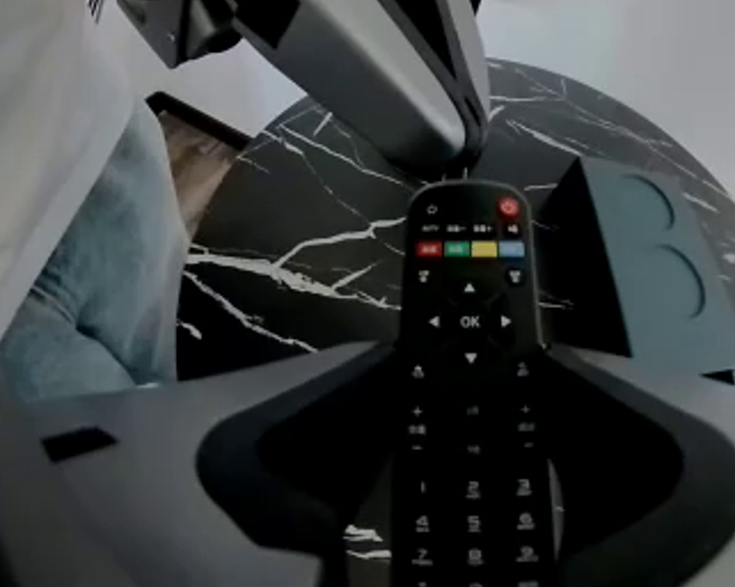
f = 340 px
(1) Who is nearer to the camera, the spot at pixel (459, 124) or the spot at pixel (372, 223)?
[A] the spot at pixel (372, 223)
[B] the spot at pixel (459, 124)
Solution: B
(2) Compare the depth of the spot at pixel (633, 379) and the spot at pixel (291, 186); which is closer to the camera?
[A] the spot at pixel (633, 379)
[B] the spot at pixel (291, 186)
Solution: A
(3) 500 mm — is the spot at pixel (646, 331) closer than that to the camera?
[A] Yes
[B] No
Solution: A
(4) Measure how far the spot at pixel (291, 186) and the spot at pixel (633, 379) are from each other.
[A] 345 mm
[B] 157 mm
[C] 511 mm
[D] 233 mm
Solution: A
(5) How much distance separates the camera from the spot at pixel (665, 246)?
[A] 258 mm
[B] 158 mm
Solution: A
